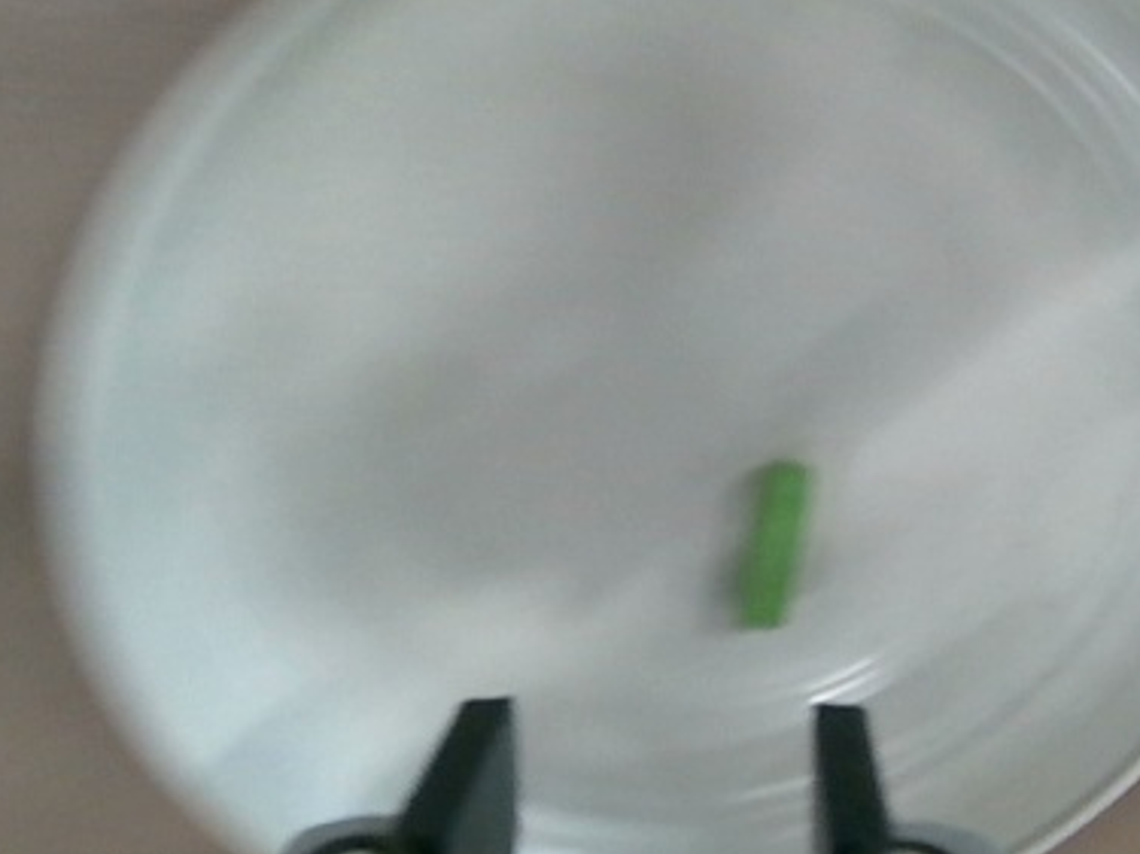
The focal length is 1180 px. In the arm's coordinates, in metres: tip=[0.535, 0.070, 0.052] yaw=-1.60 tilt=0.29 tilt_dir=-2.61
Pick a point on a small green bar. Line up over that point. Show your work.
Small green bar: at (782, 487)
Spot straight below the gripper: (637, 576)
Gap right in the picture ≈ 0.027 m
Gap up in the picture ≈ 0.017 m
Picture right, in the arm's axes = (cos(yaw), sin(yaw)) = (cos(-1.60), sin(-1.60)) = (-0.029, -1.000)
Picture up, in the arm's axes = (-sin(yaw), cos(yaw)) = (1.000, -0.029)
Move = gap right · picture right + gap up · picture up = 0.027 · (-0.029, -1.000) + 0.017 · (1.000, -0.029) = (0.016, -0.027) m
New position = tip + move = (0.535, 0.070) + (0.016, -0.027) = (0.551, 0.043) m
Length of the move = √(0.016² + (-0.027)²) = 0.031 m
Lined up to begin with (within 0.02 m)? 0.031 ≥ 0.02, so no
